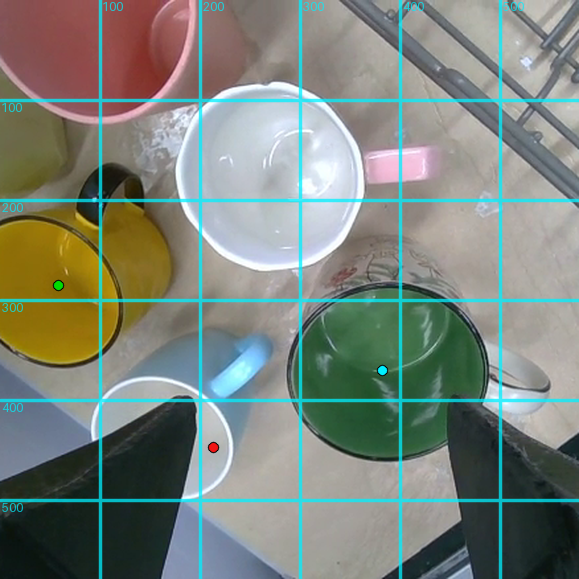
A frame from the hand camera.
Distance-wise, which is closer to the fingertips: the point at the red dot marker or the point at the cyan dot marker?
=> point at the red dot marker
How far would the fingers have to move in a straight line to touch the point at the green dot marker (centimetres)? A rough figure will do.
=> 28
